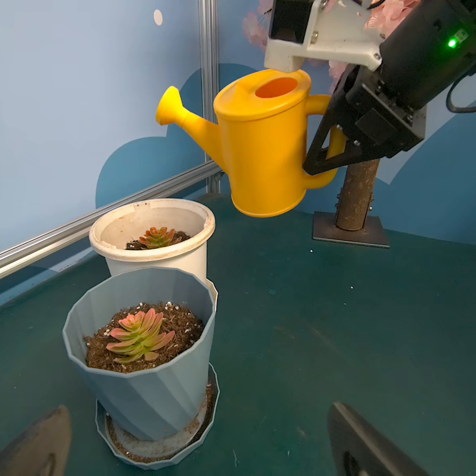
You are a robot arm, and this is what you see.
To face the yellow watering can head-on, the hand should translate 6.0cm to the right and 6.2cm up.
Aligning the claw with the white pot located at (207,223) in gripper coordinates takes 0.9cm to the right and 2.9cm down.
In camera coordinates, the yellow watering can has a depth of 25.9cm.
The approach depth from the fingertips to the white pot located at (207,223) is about 25.6cm.
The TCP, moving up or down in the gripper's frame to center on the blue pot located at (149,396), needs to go 8.9cm down.
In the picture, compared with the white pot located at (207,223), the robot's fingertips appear lower.
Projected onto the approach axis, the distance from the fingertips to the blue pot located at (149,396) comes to 7.3cm.
